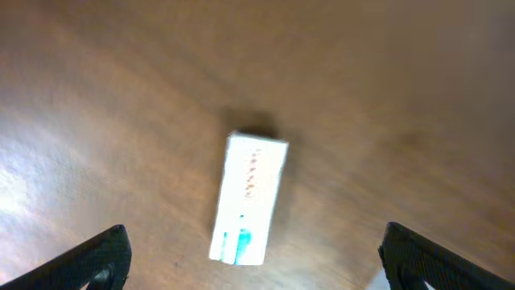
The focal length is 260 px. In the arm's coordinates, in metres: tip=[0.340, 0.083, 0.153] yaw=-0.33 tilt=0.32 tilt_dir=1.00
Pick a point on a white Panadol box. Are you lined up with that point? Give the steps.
White Panadol box: at (256, 153)
Spot straight below the gripper: (245, 161)
Error right in the picture ≈ 0.009 m
Error up in the picture ≈ 0.007 m
Picture right, in the arm's axes = (cos(yaw), sin(yaw)) = (cos(-0.33), sin(-0.33)) = (0.946, -0.324)
Picture up, in the arm's axes = (-sin(yaw), cos(yaw)) = (0.324, 0.946)
Move = error right * picture right + error up * picture up = 0.009 * (0.946, -0.324) + 0.007 * (0.324, 0.946) = (0.011, 0.004) m
Goal = tip + move = (0.340, 0.083) + (0.011, 0.004) = (0.351, 0.087) m
Length of the move = sqrt(0.011^2 + 0.004^2) = 0.012 m
Lined up (within 0.02 m)? 0.012 < 0.02, so yes
